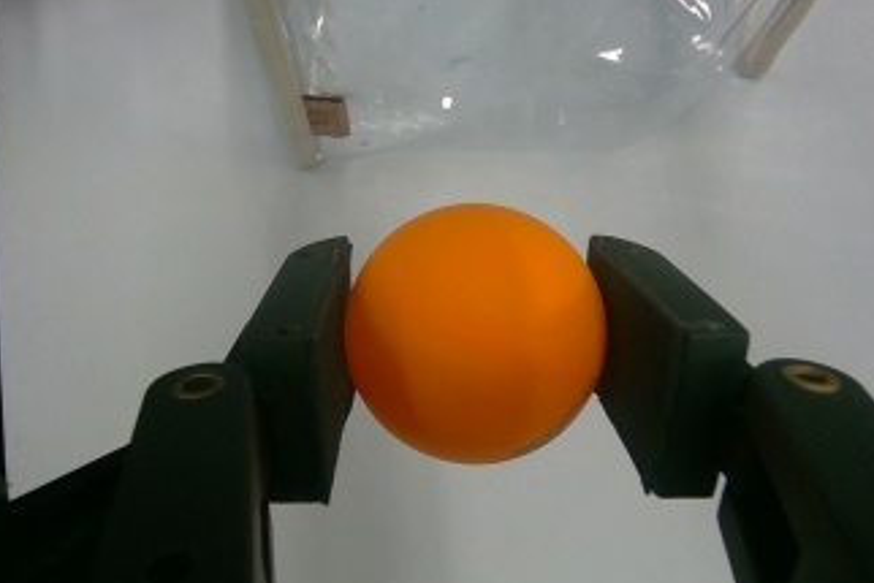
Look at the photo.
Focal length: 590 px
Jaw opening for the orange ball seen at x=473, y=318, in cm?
About 4.1 centimeters.
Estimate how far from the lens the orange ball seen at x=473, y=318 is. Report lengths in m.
About 0.087 meters.
